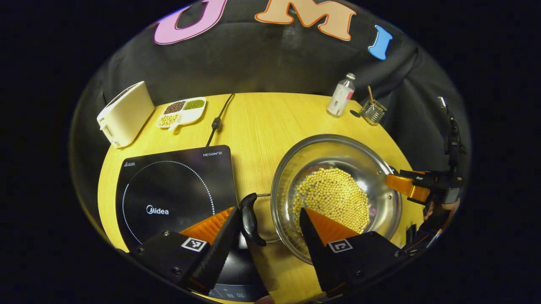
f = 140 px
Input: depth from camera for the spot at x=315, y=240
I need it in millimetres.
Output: 84 millimetres
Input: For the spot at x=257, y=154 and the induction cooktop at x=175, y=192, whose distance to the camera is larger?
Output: the spot at x=257, y=154
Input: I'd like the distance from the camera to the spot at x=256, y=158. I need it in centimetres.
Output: 27.7 centimetres
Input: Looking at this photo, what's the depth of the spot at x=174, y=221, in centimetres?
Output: 12.8 centimetres
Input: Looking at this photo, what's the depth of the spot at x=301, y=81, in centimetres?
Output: 43.3 centimetres
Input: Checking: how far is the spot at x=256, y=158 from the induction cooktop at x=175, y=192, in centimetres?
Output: 17.3 centimetres
